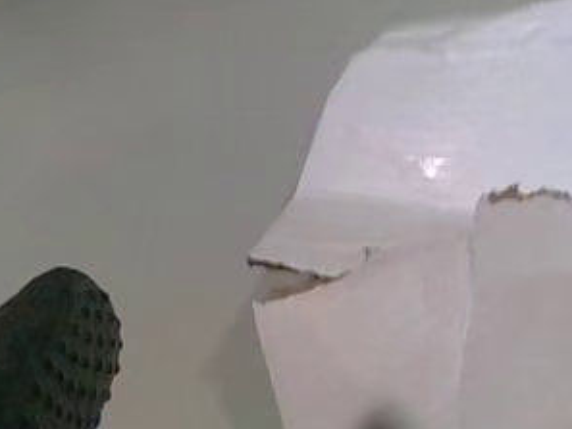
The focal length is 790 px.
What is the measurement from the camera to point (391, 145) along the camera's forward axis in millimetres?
241

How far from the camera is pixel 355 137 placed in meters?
0.25

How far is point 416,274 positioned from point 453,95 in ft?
0.25

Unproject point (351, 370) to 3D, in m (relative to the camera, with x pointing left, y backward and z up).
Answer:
(-0.015, -0.177, -0.036)

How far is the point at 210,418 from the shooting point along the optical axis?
198 millimetres

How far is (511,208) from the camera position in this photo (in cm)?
19.4

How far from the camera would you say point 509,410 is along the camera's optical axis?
155 millimetres

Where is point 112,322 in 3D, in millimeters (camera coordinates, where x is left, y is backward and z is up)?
(22, -100, -14)

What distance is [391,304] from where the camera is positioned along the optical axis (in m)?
0.19

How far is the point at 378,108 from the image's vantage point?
0.25 metres

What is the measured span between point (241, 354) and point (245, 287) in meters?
0.03

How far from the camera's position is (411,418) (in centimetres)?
16.2

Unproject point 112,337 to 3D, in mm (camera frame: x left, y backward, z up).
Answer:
(22, -100, -16)

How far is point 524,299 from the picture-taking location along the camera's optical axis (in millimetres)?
171
